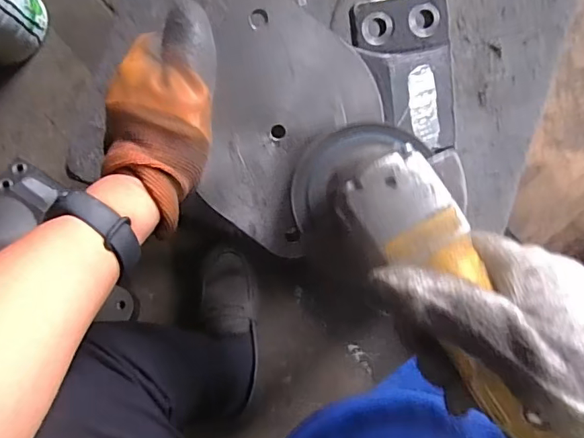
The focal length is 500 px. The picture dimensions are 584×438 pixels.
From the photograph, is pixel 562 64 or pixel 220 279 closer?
pixel 562 64

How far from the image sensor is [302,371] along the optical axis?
0.713 m

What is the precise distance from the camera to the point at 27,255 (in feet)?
0.778

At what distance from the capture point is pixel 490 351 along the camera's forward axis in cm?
22.8

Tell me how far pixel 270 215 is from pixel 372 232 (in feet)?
0.349

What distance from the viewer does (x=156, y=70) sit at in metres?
0.287

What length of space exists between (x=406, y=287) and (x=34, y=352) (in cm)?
17.4

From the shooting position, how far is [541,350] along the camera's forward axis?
0.219 meters

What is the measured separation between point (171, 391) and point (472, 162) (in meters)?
0.292

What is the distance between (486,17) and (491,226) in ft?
0.535

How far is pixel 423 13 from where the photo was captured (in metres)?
0.346

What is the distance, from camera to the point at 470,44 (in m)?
0.404

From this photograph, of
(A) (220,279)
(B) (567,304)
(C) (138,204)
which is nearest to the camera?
(B) (567,304)

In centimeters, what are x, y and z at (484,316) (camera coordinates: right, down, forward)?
(8.3, 4.2, 22.9)

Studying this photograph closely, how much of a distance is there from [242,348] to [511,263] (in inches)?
16.92

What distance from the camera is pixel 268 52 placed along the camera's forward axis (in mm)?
313

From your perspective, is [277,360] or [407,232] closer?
[407,232]

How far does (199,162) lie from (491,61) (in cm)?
24.8

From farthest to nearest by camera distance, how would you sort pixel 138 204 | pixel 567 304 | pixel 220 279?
pixel 220 279
pixel 138 204
pixel 567 304

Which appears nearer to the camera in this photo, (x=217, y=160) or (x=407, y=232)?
(x=407, y=232)

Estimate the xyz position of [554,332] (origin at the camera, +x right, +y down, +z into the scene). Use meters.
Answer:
(0.108, 0.047, 0.222)

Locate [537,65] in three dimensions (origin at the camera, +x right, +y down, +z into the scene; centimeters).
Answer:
(18.5, -11.7, 40.2)

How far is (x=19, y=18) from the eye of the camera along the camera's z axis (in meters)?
0.668
